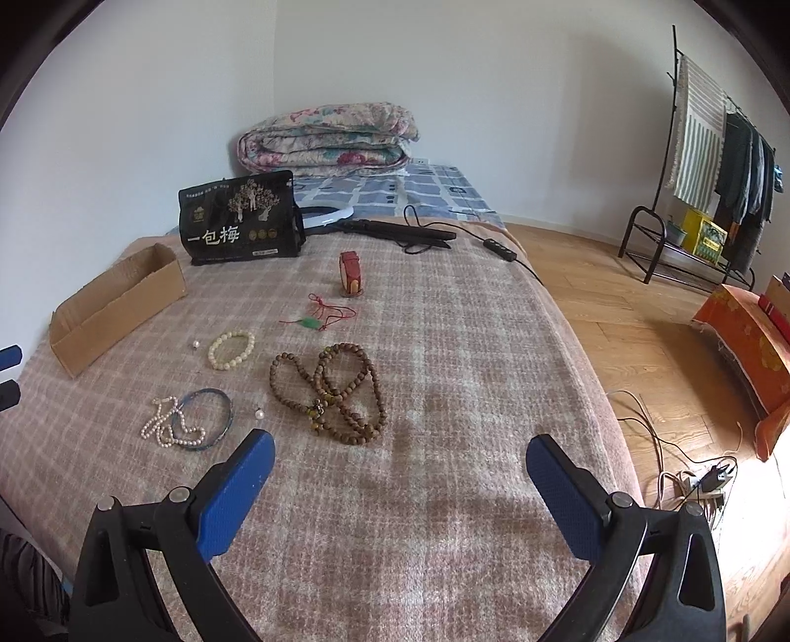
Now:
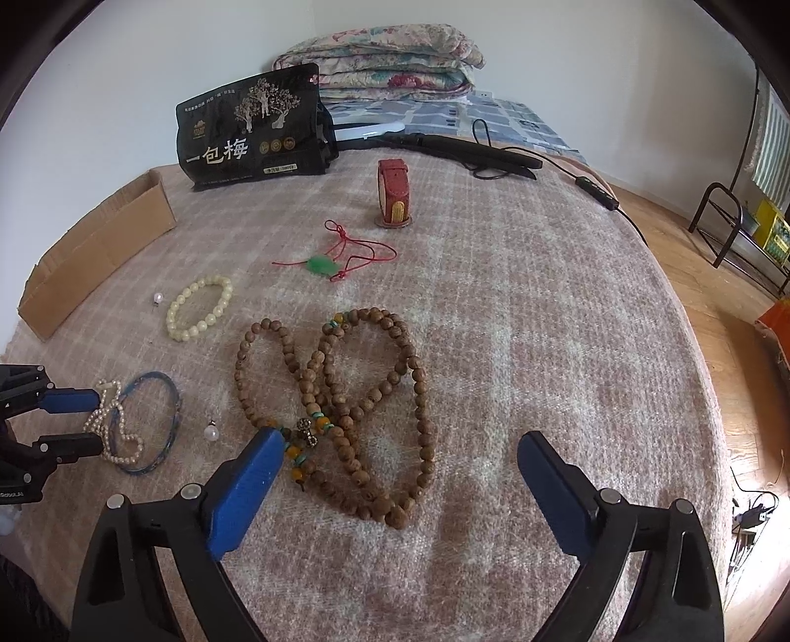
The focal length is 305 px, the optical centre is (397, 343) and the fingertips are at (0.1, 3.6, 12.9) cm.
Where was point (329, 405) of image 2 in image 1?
[328, 392]
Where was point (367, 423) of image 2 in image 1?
[349, 399]
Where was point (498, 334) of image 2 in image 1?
[417, 351]
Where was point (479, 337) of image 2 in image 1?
[405, 353]
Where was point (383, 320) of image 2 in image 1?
[352, 348]
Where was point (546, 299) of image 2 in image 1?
[447, 329]
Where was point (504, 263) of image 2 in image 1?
[421, 312]
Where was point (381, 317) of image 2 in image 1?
[351, 346]
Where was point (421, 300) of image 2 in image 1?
[372, 338]
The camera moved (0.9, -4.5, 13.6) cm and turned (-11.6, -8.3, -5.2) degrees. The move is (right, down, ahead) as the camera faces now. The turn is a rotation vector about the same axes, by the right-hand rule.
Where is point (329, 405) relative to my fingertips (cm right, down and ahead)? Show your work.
Same point in image 1: (328, 392)
Lens distortion: small
Corrected for the turn = (328, 392) rotated by (11.6, 8.3, 5.2) degrees = (373, 325)
Shift in y = 325 − 405 = -80 px
Pixels from centre = 325 − 343 = -18 px
Depth = (focal length × move down − pixels from centre × move ahead) ÷ shift = (305 × (-4.5) − (-18) × 13.6) ÷ (-80) = (-1372.5 − (-244.8)) ÷ (-80) = -1127.7 ÷ (-80) = 14.1 cm
Right of the camera = (x − centre x) × depth ÷ focal length = (329 − 397) × 14.1 ÷ 305 = -3.1 cm
Down from the camera = (y − centre y) × depth ÷ focal length = (405 − 343) × 14.1 ÷ 305 = 2.9 cm
Offset = (right, down, depth) − fingertips = (-3.1, 2.9, 14.1) − (0.1, 3.6, 12.9) = (-3.2, -0.7, 1.2) cm
Is that point where the fingertips would close? maybe
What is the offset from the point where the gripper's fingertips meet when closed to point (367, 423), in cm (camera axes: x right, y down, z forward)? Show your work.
Same point in image 1: (349, 399)
Lens distortion: small
Corrected for the turn = (349, 399) rotated by (11.6, 8.3, 5.2) degrees = (392, 334)
Shift in y = 334 − 423 = -89 px
Pixels from centre = 334 − 343 = -9 px
Depth = (focal length × move down − pixels from centre × move ahead) ÷ shift = (305 × (-4.5) − (-9) × 13.6) ÷ (-89) = (-1372.5 − (-122.4)) ÷ (-89) = -1250.1 ÷ (-89) = 14.0 cm
Right of the camera = (x − centre x) × depth ÷ focal length = (367 − 397) × 14.0 ÷ 305 = -1.4 cm
Down from the camera = (y − centre y) × depth ÷ focal length = (423 − 343) × 14.0 ÷ 305 = 3.7 cm
Offset = (right, down, depth) − fingertips = (-1.4, 3.7, 14.0) − (0.1, 3.6, 12.9) = (-1.5, 0.1, 1.1) cm
Is that point where the fingertips would close? maybe
